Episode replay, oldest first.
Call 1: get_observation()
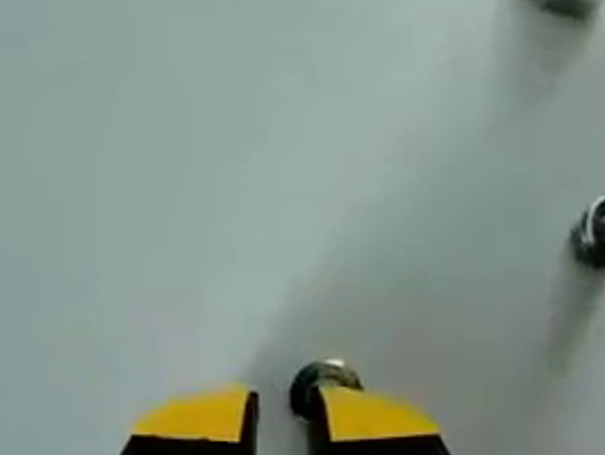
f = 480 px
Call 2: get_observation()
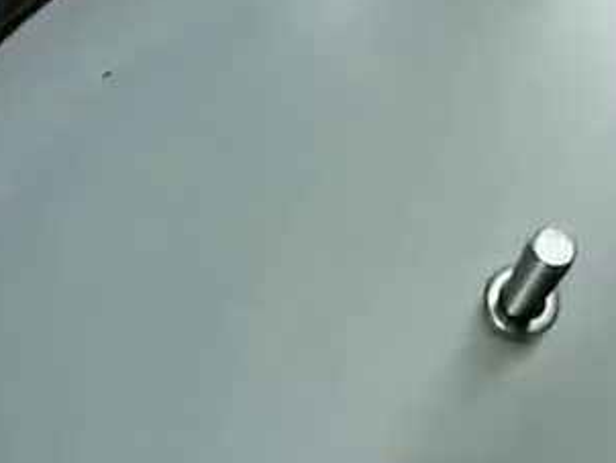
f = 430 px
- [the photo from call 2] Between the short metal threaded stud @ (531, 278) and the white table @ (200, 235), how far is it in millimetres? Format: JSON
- {"value_mm": 186}
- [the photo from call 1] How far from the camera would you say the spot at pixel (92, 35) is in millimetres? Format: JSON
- {"value_mm": 160}
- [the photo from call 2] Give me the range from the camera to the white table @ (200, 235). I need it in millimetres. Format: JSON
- {"value_mm": 257}
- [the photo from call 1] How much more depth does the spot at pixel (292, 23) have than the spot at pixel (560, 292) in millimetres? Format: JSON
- {"value_mm": 24}
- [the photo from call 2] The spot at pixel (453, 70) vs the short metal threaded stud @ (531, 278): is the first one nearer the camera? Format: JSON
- {"value": false}
